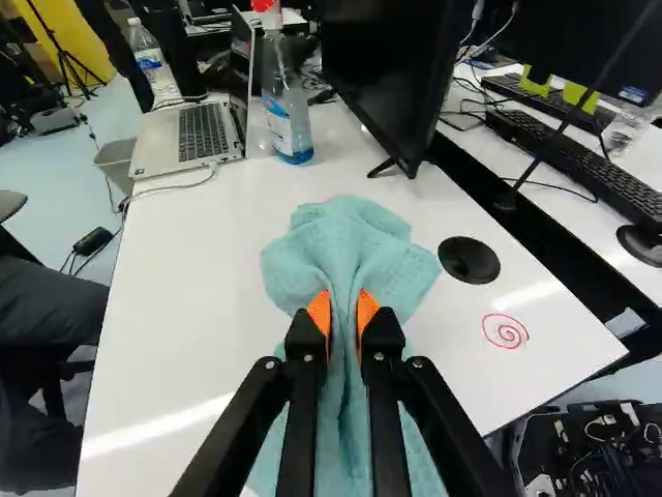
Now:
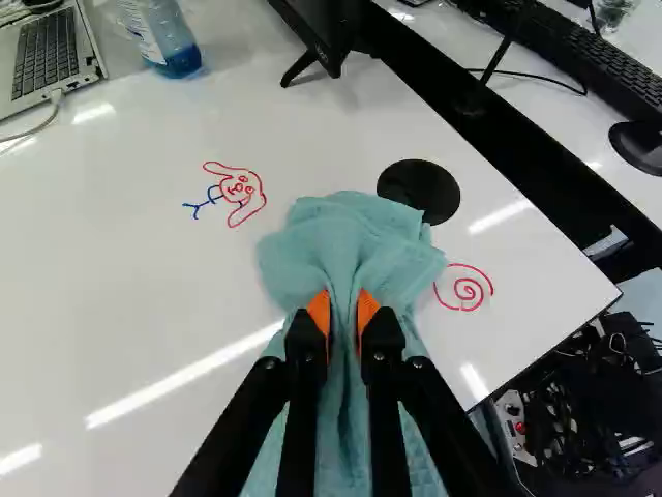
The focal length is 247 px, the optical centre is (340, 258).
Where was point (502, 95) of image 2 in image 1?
[529, 198]
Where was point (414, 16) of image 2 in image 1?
[461, 137]
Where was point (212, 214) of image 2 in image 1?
hidden
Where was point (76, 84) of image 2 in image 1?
[226, 159]
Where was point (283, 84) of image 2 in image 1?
[369, 176]
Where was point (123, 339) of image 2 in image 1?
[261, 332]
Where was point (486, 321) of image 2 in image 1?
[523, 358]
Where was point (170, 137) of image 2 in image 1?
[291, 203]
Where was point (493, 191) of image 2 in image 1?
[525, 265]
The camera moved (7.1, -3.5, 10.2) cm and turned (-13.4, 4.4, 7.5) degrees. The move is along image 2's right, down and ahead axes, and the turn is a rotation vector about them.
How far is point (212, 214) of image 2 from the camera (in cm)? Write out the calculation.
In image 1: hidden, so can't triangulate
Depth by eye ≈ 25.8 cm
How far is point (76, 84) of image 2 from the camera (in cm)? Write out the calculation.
In image 1: (226, 159)
Lens distortion: too large to triangulate
Depth by eye ≈ 34.1 cm
